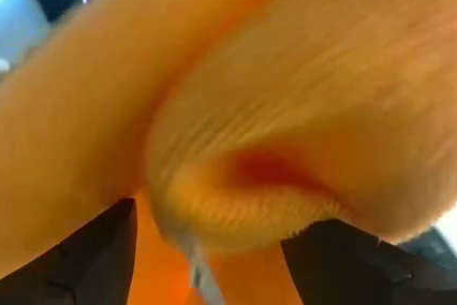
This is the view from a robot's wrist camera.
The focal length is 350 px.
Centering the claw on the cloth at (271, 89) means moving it 0.01 m to the right and 0.04 m up.
